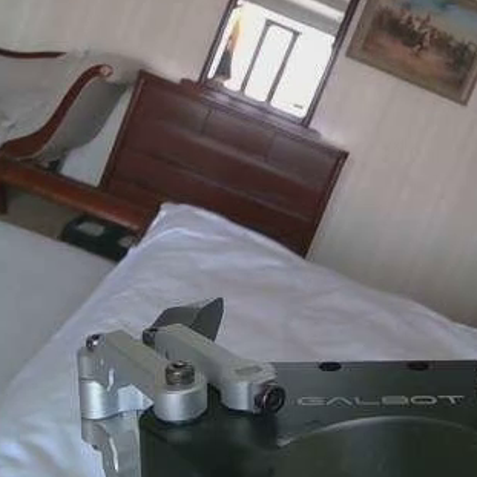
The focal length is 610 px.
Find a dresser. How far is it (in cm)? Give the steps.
Position in the image: (226, 164)
Edges: (121, 124), (326, 206)
Span in the image = √((326 - 121)² + (206 - 124)²) = 221 px
Actual span ≈ 114.9 cm
Distance = focal length · actual span / span in the image = 610 · 114.9 / 221 = 317.1 cm
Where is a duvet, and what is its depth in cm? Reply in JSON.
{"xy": [281, 309], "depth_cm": 126.6}
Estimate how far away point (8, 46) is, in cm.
343.7
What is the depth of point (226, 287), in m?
1.27
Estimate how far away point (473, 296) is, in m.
3.85
